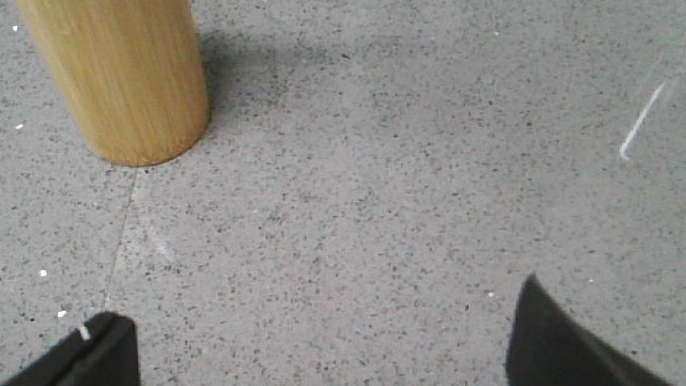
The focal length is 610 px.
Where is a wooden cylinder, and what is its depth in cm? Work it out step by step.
Pixel: (104, 31)
Edge pixels: (36, 43), (191, 12)
Size in pixels = sqrt((191 - 36)**2 + (43 - 12)**2) = 158 px
True size ~ 7.6 cm
Distance from the camera = focal length * true size / size in pixels = 610 * 7.6 / 158 = 29.3 cm
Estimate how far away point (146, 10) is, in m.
0.28
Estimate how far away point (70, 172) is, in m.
0.36
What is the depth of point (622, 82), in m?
0.40
